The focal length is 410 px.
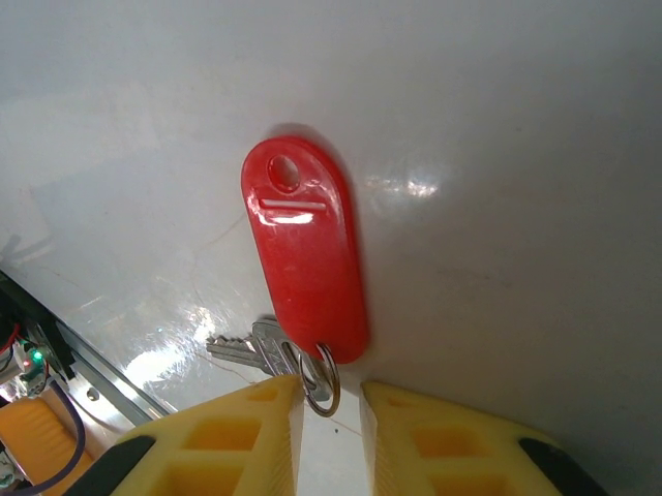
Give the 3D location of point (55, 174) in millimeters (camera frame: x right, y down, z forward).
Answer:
(-101, -27, 148)

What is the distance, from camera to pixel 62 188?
0.150 m

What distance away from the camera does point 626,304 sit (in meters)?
0.047

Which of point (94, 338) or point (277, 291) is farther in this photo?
point (94, 338)

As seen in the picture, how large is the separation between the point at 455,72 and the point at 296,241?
0.127 ft

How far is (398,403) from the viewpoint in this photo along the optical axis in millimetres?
76

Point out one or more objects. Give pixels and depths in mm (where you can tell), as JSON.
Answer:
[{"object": "keys", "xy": [305, 259], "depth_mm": 75}, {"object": "small split ring", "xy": [323, 378]}, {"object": "short silver blade", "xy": [240, 349], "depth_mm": 117}]

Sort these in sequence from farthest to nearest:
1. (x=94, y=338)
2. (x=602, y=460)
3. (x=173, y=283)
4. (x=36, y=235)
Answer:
1. (x=94, y=338)
2. (x=36, y=235)
3. (x=173, y=283)
4. (x=602, y=460)

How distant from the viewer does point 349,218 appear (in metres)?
0.067

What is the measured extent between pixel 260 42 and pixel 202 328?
92 mm

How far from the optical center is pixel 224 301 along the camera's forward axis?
110 millimetres

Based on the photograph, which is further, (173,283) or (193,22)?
(173,283)

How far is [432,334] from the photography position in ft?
0.225

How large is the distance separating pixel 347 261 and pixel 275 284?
0.062ft

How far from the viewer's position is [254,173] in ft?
0.233

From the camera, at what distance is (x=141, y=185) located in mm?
109

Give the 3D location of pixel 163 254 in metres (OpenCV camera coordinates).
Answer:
(-0.049, 0.002, 0.121)

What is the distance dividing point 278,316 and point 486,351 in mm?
43
